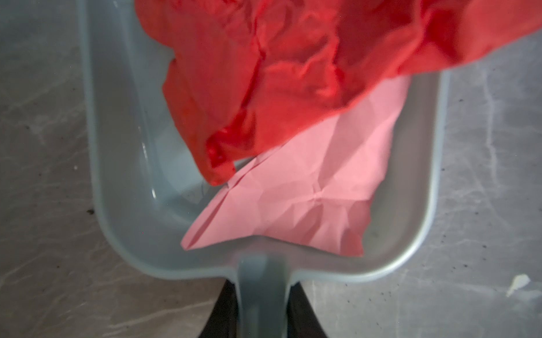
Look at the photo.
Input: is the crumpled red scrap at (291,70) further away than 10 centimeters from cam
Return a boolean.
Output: False
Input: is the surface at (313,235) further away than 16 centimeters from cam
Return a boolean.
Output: False
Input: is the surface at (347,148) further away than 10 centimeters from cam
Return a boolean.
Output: False
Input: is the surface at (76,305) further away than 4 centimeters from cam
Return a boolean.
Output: True
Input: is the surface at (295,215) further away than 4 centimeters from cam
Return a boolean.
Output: True
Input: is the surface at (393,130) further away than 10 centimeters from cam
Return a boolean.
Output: False
